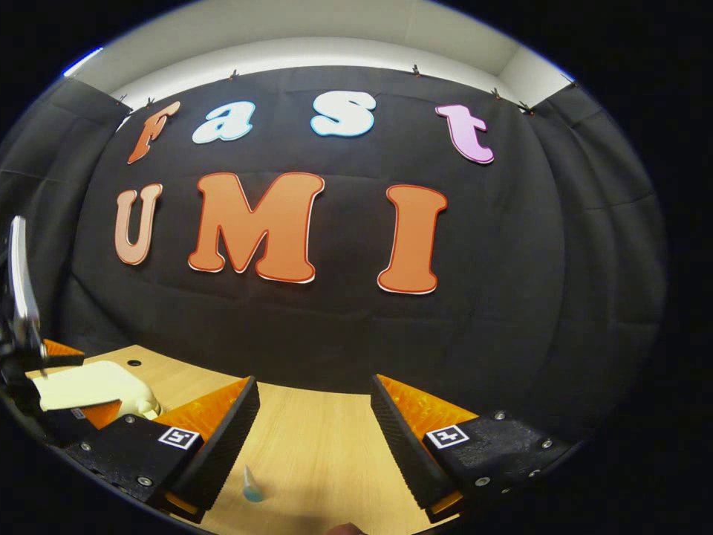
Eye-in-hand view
| the surface at (519,250) depth (from camera) (cm) | 61.0 |
| est. distance the surface at (176,165) to the surface at (366,212) (cm) | 63.8 |
| the surface at (245,165) distance from the surface at (232,229) (cm) | 21.4 |
| the surface at (232,229) distance to camera (cm) | 54.9 |
| depth of the surface at (396,232) (cm) | 57.8 |
